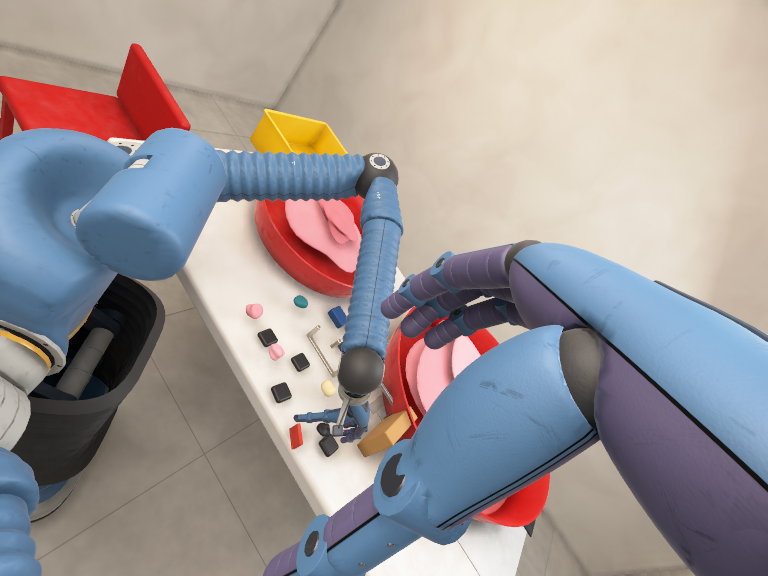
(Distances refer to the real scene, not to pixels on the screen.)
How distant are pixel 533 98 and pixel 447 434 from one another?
8.217ft

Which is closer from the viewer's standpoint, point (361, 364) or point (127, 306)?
point (361, 364)

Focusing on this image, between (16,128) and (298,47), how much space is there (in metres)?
1.899

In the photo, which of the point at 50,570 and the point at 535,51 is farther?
the point at 535,51

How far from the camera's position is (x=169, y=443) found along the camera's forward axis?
1.372 metres

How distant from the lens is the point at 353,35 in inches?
104.48

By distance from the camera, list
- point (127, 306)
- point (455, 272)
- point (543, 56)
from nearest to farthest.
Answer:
point (455, 272) < point (127, 306) < point (543, 56)

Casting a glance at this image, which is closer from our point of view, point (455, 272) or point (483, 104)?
point (455, 272)

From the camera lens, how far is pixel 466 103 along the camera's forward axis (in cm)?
234.7

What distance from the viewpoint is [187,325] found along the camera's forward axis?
165.9cm

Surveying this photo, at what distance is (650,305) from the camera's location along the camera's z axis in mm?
75

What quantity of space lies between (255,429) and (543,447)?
1.748 meters

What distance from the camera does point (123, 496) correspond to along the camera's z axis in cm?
120.8

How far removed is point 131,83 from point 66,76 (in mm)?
986

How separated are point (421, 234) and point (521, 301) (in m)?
2.647

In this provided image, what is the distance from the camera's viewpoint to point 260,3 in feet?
7.687

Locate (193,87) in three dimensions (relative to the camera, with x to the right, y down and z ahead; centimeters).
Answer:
(-134.0, -141.0, 258.1)

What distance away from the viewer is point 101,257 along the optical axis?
17.12 inches

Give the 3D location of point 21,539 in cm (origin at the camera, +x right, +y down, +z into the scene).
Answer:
(-33.4, 23.1, 33.8)

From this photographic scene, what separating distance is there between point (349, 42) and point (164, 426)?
2.717m

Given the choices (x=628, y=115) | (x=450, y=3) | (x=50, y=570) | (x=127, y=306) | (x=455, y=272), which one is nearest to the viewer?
(x=455, y=272)

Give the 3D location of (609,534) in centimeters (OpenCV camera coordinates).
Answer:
(151.8, 165.9, 247.0)

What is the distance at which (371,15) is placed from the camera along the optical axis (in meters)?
2.550
